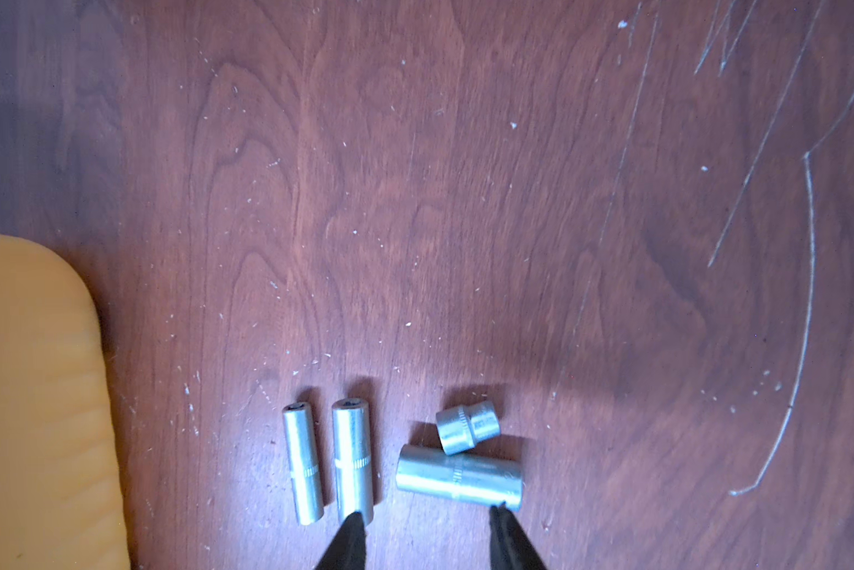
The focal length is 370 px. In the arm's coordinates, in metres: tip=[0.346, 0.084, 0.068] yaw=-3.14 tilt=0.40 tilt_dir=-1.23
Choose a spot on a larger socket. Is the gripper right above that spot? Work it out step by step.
Larger socket: at (459, 476)
Going straight down, the gripper lands at: (455, 459)
Offset right in the picture: about 0.002 m
Offset up in the picture: about -0.005 m
Picture right, in the arm's axes = (cos(yaw), sin(yaw)) = (cos(-3.14), sin(-3.14)) = (-1.000, -0.002)
Picture up, in the arm's axes = (-sin(yaw), cos(yaw)) = (0.002, -1.000)
Move = offset right * picture right + offset up * picture up = 0.002 * (-1.000, -0.002) + (-0.005) * (0.002, -1.000) = (-0.002, 0.005) m
Goal = tip + move = (0.346, 0.084) + (-0.002, 0.005) = (0.344, 0.089) m
Length of the move = sqrt((-0.002)^2 + 0.005^2) = 0.005 m
Lined up (within 0.02 m)? 0.005 < 0.02, so yes
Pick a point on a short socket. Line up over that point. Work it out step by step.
Short socket: at (468, 434)
Going straight down, the gripper lands at: (455, 459)
Offset right in the picture: about 0.005 m
Offset up in the picture: about 0.010 m
Picture right, in the arm's axes = (cos(yaw), sin(yaw)) = (cos(-3.14), sin(-3.14)) = (-1.000, -0.002)
Picture up, in the arm's axes = (-sin(yaw), cos(yaw)) = (0.002, -1.000)
Move = offset right * picture right + offset up * picture up = 0.005 * (-1.000, -0.002) + 0.010 * (0.002, -1.000) = (-0.005, -0.010) m
Goal = tip + move = (0.346, 0.084) + (-0.005, -0.010) = (0.341, 0.074) m
Length of the move = sqrt((-0.005)^2 + (-0.010)^2) = 0.011 m
Lined up already (within 0.02 m)? 0.011 < 0.02, so yes
